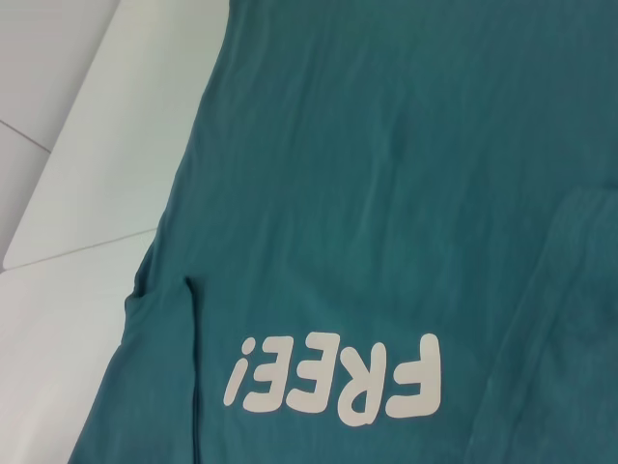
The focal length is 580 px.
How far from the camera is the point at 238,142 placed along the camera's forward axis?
0.60 meters

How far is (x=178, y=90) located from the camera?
2.510ft

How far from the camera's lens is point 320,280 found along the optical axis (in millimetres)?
429

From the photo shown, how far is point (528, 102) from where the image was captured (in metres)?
0.38

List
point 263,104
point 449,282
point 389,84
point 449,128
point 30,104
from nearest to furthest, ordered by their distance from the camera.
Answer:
point 449,282
point 449,128
point 389,84
point 263,104
point 30,104

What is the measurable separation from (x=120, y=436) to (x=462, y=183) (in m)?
0.34

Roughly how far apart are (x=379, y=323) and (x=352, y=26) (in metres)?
0.31

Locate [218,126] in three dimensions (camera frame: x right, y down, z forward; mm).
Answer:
(-104, -118, 637)

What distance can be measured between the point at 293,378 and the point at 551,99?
24.8 cm

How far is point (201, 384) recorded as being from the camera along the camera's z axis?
460mm

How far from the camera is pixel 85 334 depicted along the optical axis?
616mm

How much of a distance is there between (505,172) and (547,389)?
0.14 meters

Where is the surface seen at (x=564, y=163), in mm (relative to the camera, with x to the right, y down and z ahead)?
(145, -41, 343)

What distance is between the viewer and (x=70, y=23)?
1023 mm

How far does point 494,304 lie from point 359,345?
93 millimetres

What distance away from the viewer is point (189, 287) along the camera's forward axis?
0.53 meters

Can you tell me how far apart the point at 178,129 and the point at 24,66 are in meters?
0.42

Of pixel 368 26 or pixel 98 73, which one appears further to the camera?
pixel 98 73

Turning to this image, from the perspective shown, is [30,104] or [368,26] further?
[30,104]

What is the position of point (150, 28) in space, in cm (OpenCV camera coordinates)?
(-26.6, -33.3, 95.4)

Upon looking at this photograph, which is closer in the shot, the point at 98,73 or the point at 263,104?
the point at 263,104

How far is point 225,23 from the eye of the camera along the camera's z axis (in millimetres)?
771

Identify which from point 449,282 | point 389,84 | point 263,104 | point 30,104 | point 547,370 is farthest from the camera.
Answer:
point 30,104
